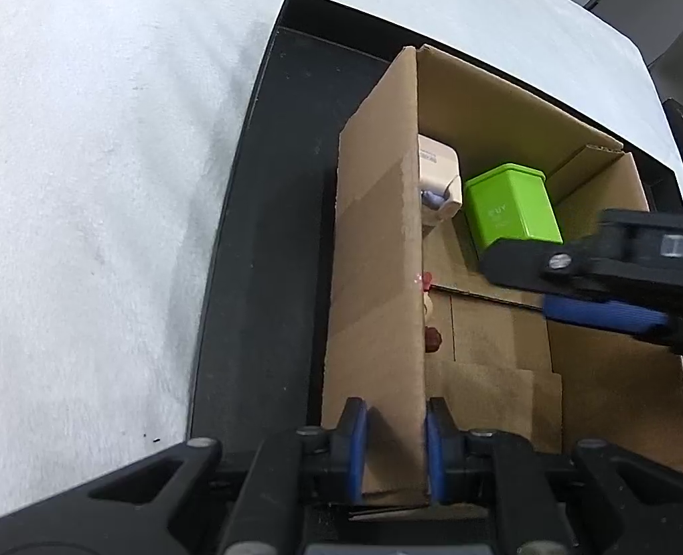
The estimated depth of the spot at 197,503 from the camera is 7.6 centimetres.
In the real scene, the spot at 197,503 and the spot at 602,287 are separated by 11.1 centimetres, point to point.
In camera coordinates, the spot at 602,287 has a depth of 12.2 centimetres.
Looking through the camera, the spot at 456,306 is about 27.4 centimetres away.
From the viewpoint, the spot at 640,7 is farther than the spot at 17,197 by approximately 96.5 centimetres.
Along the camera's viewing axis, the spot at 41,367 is 18.7 centimetres out.
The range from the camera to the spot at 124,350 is 20.5 centimetres.
